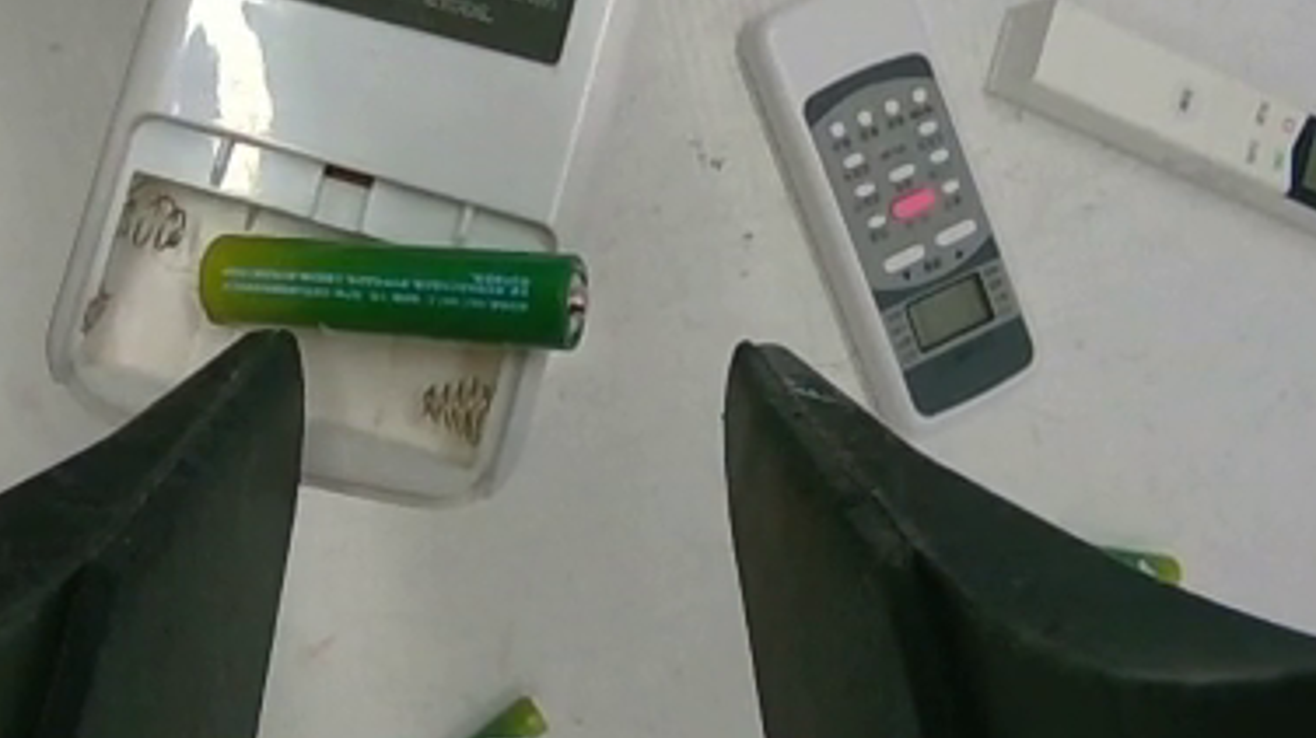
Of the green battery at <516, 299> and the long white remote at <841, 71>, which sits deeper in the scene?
The long white remote.
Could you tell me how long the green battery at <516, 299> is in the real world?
4.3 centimeters.
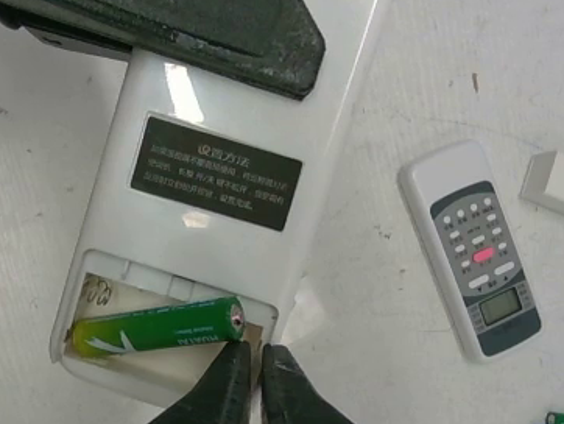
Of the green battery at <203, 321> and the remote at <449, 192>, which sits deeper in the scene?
The remote.
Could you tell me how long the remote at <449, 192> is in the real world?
12.9 centimeters.
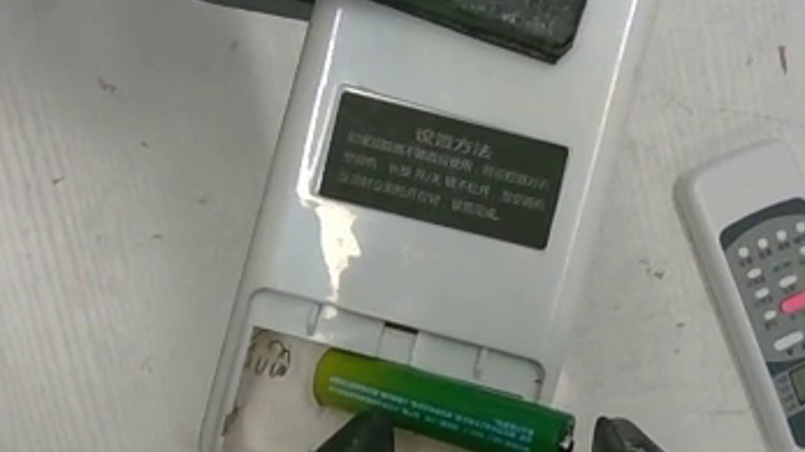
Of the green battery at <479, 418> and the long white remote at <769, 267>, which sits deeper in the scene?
The long white remote.
